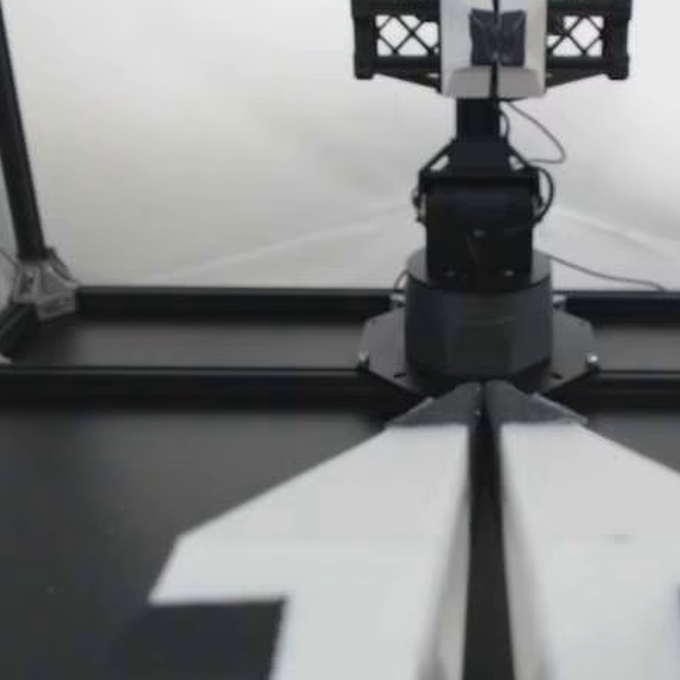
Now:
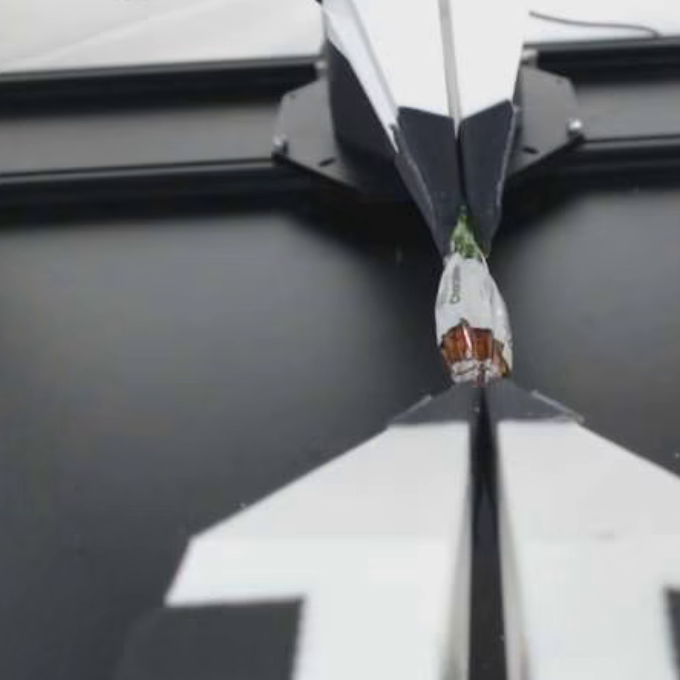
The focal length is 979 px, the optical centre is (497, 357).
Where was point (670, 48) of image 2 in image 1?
[673, 301]
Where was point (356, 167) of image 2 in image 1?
[420, 378]
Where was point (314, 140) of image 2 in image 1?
[390, 356]
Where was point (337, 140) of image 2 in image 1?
[408, 358]
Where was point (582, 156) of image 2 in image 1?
[598, 383]
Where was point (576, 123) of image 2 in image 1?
[593, 357]
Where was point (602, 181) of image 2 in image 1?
[614, 404]
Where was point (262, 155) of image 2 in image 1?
[347, 366]
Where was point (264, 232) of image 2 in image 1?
[347, 426]
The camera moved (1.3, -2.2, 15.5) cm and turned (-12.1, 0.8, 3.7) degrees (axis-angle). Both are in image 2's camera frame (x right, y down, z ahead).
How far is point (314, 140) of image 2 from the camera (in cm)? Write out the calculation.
Same point in image 1: (390, 356)
Lens distortion: small
Corrected for the turn = (390, 356) rotated by (12.1, -0.8, -3.7) degrees = (367, 154)
Disparity in x = 367 − 314 = 53 px
Pixels from centre = 367 − 497 = -130 px
Depth = (focal length × move right − pixels from centre × move ahead) ÷ disparity = (979 × 1.3 − (-130) × 15.5) ÷ 53 = (1272.7 − (-2015)) ÷ 53 = 3287.7 ÷ 53 = 62.0 cm
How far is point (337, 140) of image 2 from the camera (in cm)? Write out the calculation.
Same point in image 1: (408, 358)
Lens distortion: small
Corrected for the turn = (408, 358) rotated by (12.1, -0.8, -3.7) degrees = (386, 155)
Disparity in x = 386 − 337 = 49 px
Pixels from centre = 386 − 497 = -111 px
Depth = (focal length × move right − pixels from centre × move ahead) ÷ disparity = (979 × 1.3 − (-111) × 15.5) ÷ 49 = (1272.7 − (-1720.5)) ÷ 49 = 2993.2 ÷ 49 = 61.1 cm
